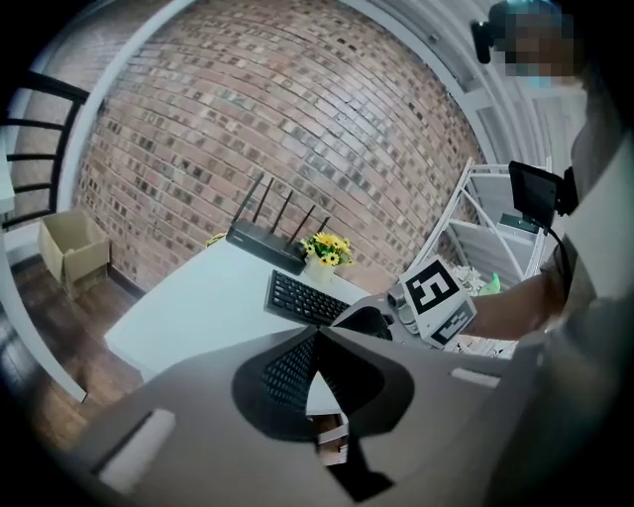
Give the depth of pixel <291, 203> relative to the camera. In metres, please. About 0.618m
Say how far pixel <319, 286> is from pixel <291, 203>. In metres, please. About 0.365m
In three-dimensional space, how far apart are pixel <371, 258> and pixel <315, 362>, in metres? About 0.761m
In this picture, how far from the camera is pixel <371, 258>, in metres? About 0.790m
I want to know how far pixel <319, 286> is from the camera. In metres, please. About 0.501m
